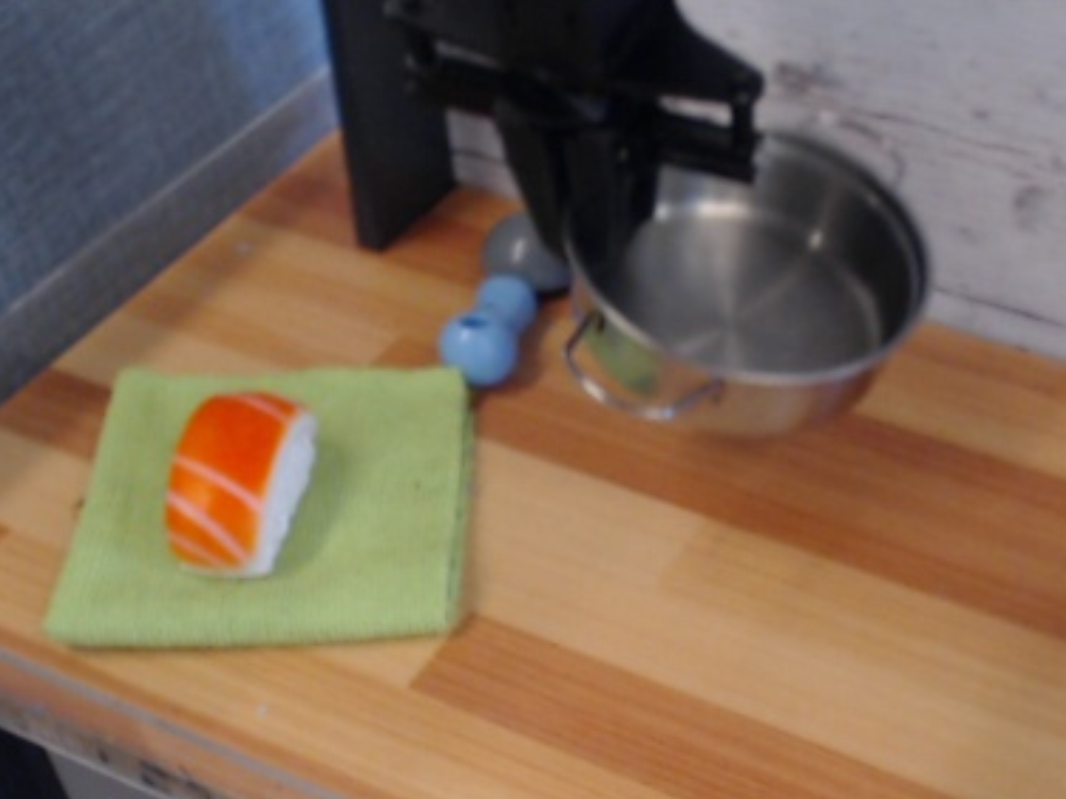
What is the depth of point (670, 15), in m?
0.434
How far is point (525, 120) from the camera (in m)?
0.440
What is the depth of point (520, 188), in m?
0.460
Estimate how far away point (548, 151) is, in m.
0.450
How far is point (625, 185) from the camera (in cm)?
44.3
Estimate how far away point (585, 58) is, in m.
0.417
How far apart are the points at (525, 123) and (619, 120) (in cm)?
2.5
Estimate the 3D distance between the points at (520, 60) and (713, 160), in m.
0.053
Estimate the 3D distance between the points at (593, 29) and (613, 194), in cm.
4.8
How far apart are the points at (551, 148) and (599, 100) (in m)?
0.019
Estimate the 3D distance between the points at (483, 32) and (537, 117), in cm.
2.4
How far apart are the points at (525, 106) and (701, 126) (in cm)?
4.5
